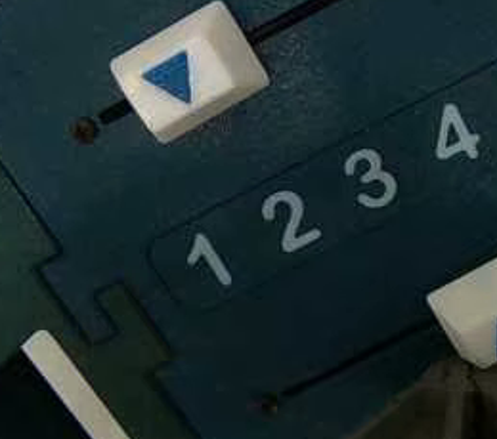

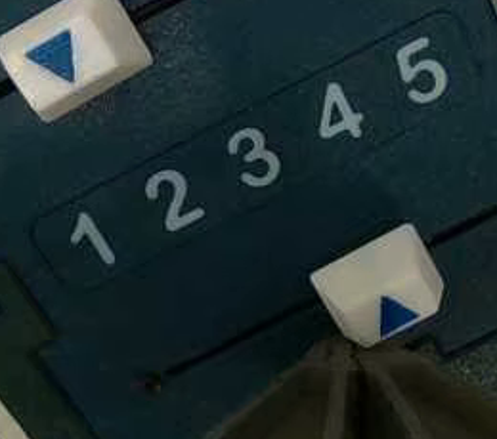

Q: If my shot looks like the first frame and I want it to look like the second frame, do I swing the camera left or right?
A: right
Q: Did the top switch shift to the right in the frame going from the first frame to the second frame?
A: no
